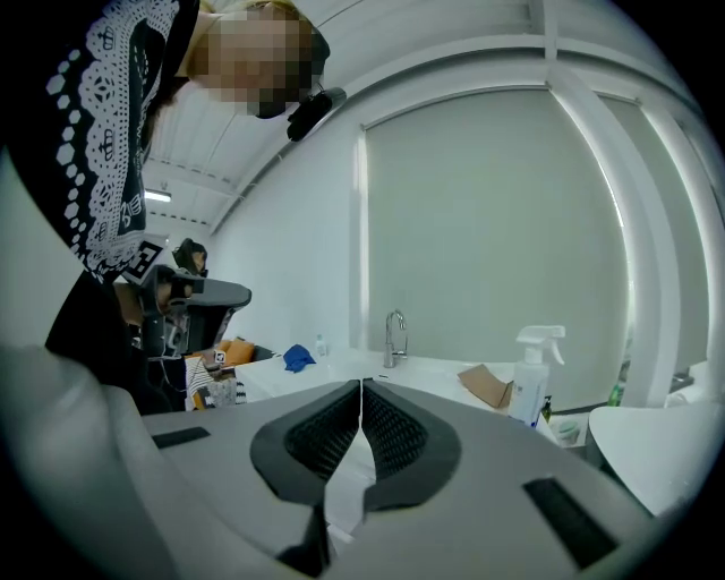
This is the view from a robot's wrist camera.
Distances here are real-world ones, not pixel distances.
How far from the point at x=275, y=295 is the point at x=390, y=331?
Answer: Estimated: 109 centimeters.
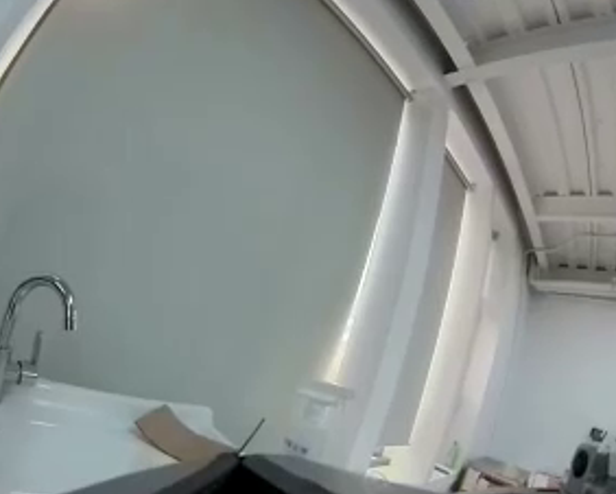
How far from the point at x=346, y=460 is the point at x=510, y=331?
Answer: Estimated: 251 centimeters.
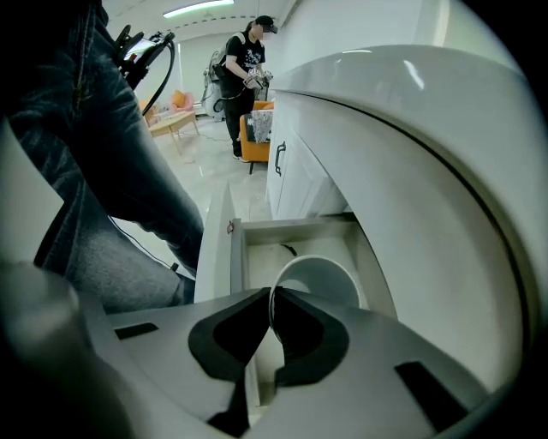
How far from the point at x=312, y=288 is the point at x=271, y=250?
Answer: Estimated: 12 centimeters.
